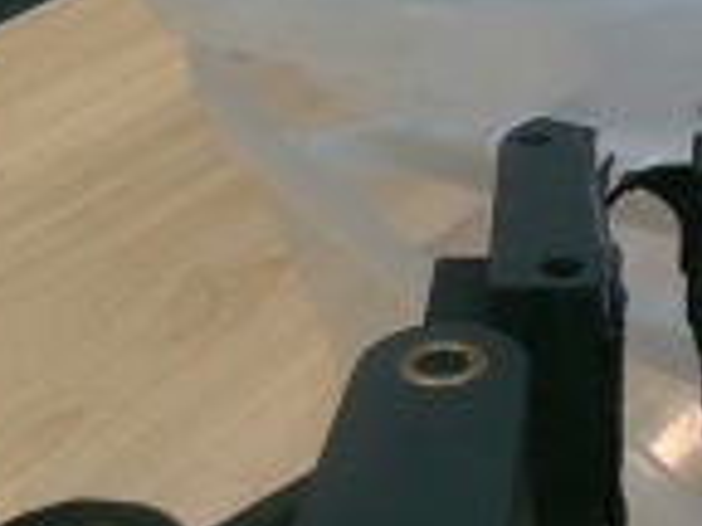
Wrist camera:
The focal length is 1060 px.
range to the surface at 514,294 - 0.08 meters
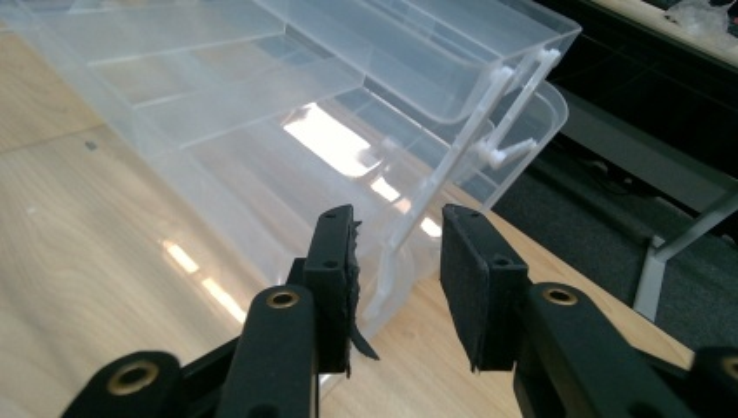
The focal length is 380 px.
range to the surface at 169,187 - 0.31 meters
